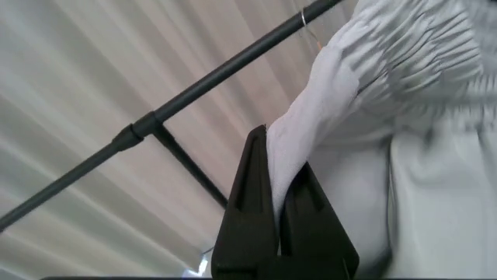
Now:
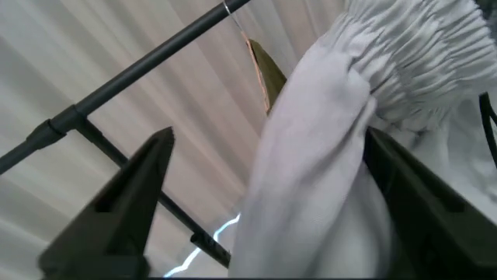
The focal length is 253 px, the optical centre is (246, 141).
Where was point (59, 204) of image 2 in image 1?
[118, 184]
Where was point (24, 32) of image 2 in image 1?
[99, 26]
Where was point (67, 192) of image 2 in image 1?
[126, 173]
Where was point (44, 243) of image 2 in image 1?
[105, 217]
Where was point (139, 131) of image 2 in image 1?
[192, 121]
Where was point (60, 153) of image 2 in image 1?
hidden
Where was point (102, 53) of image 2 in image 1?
[164, 45]
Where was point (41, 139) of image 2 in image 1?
[123, 142]
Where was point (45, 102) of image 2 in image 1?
[112, 90]
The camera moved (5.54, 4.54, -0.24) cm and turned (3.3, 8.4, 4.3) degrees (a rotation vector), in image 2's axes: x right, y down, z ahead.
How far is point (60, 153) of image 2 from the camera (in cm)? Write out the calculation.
Same point in image 1: hidden, so can't triangulate
Estimated depth ≈ 98.9 cm
